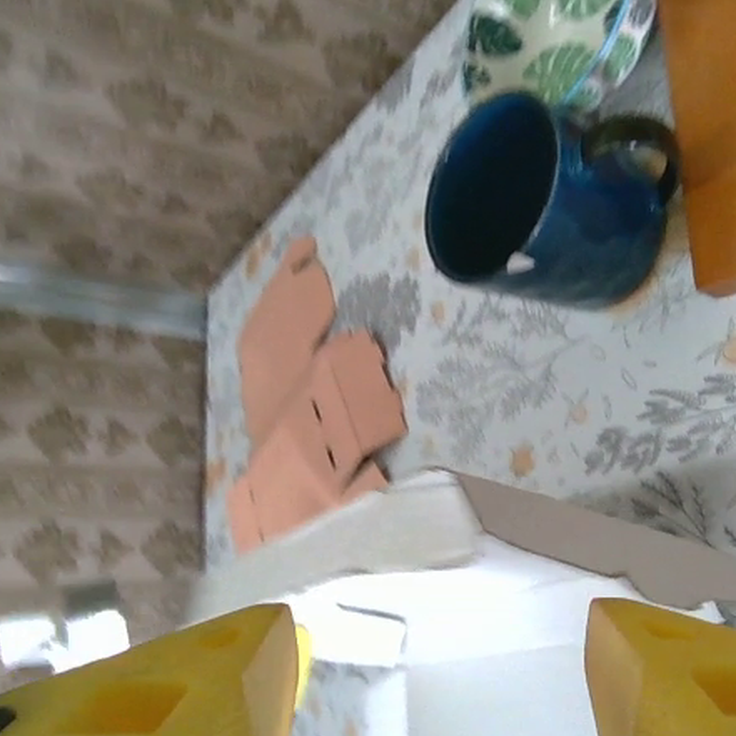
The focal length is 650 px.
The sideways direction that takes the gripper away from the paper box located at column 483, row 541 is left.
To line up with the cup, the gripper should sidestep right.
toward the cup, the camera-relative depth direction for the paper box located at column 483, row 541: farther
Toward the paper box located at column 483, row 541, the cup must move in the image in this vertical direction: down.
